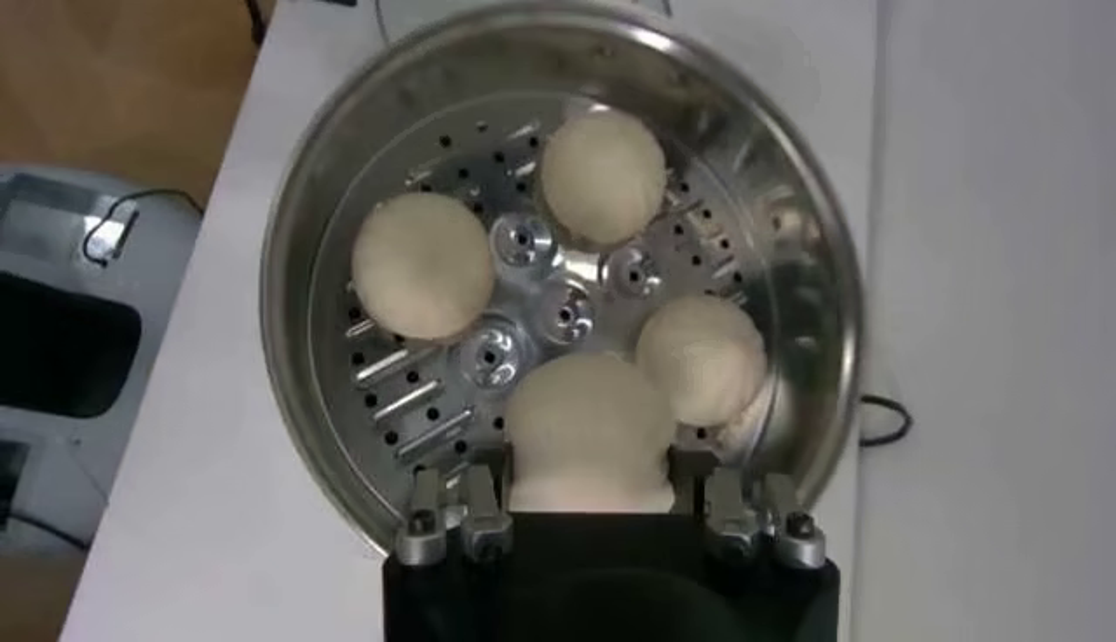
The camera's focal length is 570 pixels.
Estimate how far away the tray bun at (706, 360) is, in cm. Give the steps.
Real span ~ 7.1 cm
Edge pixels: (668, 304), (742, 412)
Span in pixels = sqrt((742 - 668)**2 + (412 - 304)**2) = 131 px
Distance from the camera = focal length * real span / span in pixels = 570 * 7.1 / 131 = 30.9 cm
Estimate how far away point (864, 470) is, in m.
0.516
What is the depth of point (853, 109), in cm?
60.5
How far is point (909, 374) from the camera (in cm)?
54.1
